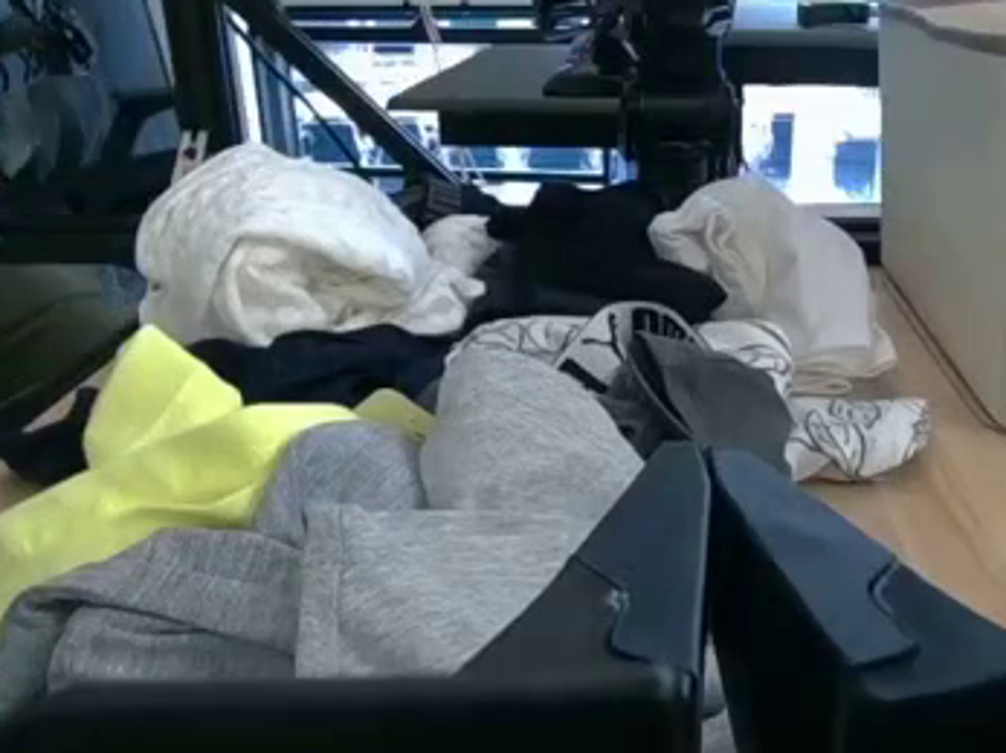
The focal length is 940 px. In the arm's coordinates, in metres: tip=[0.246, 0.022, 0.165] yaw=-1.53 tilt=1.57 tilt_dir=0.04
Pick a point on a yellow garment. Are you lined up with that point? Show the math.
Yellow garment: at (184, 447)
Where the gripper would land, going straight down: below the image
Offset right in the image ≈ -0.138 m
Offset up in the image ≈ 0.135 m
Image right, in the arm's axes = (cos(yaw), sin(yaw)) = (cos(-1.53), sin(-1.53)) = (0.041, -0.999)
Image up, in the arm's axes = (-sin(yaw), cos(yaw)) = (0.999, 0.041)
Move = offset right * image right + offset up * image up = -0.138 * (0.041, -0.999) + 0.135 * (0.999, 0.041) = (0.129, 0.143) m
Goal = tip + move = (0.246, 0.022) + (0.129, 0.143) = (0.375, 0.165) m
Length of the move = sqrt(0.129^2 + 0.143^2) = 0.193 m
Lined up (within 0.02 m)? 0.193 >= 0.02, so no
